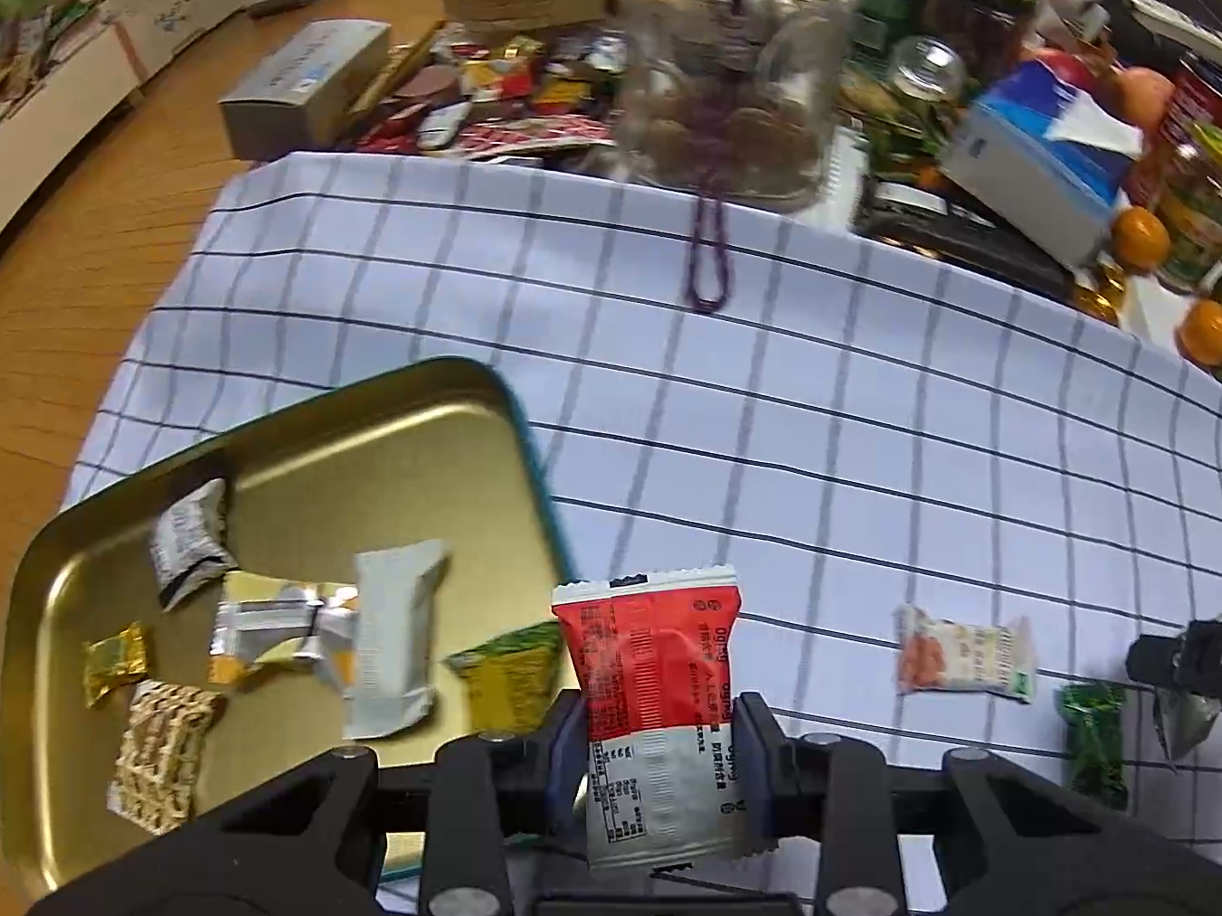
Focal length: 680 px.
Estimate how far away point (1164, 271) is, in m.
0.352
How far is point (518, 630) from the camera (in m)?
0.258
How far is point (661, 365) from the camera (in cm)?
31.2
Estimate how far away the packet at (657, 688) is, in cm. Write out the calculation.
True size ≈ 6.3 cm
Edges: (643, 575), (681, 863)
Size in pixels = √((681 - 643)² + (863 - 575)²) = 290 px
Distance = focal length · true size / size in pixels = 680 · 6.3 / 290 = 14.8 cm
